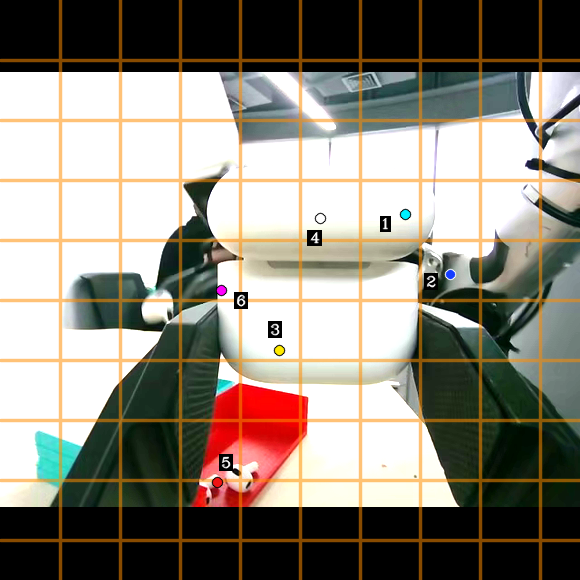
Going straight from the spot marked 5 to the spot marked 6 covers 221 millimetres.
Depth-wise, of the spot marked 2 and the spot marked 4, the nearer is the spot marked 4.
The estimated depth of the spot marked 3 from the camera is 86 millimetres.
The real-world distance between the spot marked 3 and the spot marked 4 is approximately 33 millimetres.
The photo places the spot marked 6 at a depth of 94 millimetres.
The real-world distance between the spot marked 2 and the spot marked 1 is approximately 306 millimetres.
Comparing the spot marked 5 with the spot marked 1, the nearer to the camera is the spot marked 1.
